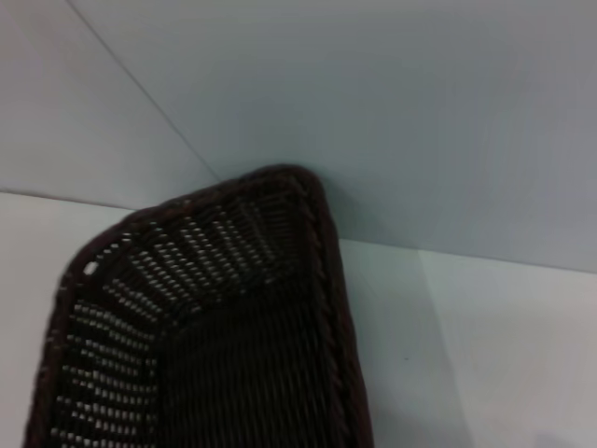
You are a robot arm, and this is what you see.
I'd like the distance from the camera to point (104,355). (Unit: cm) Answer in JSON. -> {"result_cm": 45.4}
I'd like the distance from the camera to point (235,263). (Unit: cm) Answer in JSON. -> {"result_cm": 48.5}
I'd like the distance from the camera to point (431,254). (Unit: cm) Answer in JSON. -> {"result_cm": 46.2}
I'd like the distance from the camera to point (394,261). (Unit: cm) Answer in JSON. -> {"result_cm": 47.1}
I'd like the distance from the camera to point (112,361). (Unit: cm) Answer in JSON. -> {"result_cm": 46.0}
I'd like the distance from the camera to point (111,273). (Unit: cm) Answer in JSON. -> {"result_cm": 46.1}
